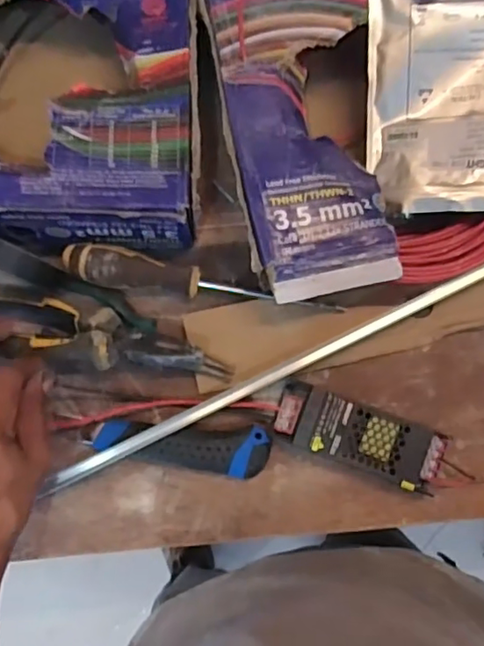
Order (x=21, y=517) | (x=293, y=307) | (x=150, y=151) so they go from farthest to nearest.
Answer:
(x=293, y=307) → (x=150, y=151) → (x=21, y=517)

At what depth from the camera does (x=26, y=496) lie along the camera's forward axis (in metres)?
0.39

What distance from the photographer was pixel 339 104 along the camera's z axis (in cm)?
52.7

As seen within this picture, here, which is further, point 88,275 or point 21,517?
point 88,275

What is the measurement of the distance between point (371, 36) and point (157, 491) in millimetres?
401

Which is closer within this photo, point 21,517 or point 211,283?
point 21,517

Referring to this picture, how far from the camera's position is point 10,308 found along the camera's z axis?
0.48m

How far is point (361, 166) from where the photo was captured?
48.1 cm

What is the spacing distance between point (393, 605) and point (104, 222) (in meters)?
0.36

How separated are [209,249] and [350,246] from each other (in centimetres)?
12.4

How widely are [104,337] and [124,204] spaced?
0.10m

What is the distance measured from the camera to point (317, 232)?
1.447 feet

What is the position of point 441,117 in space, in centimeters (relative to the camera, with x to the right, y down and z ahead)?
(16.1, -16.4, 46.7)

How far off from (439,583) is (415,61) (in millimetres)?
451

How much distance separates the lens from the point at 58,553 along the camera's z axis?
1.504 feet

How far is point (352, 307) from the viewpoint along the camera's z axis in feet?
1.60

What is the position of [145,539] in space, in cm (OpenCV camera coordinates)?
(-7.6, 17.2, 45.8)

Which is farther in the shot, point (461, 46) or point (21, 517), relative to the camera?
point (461, 46)

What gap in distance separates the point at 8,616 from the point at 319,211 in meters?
1.24

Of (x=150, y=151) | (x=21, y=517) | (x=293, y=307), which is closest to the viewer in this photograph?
(x=21, y=517)

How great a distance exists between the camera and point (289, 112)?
459mm

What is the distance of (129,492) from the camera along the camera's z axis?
463 millimetres

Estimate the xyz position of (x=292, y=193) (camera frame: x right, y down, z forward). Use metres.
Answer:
(0.039, -0.097, 0.444)
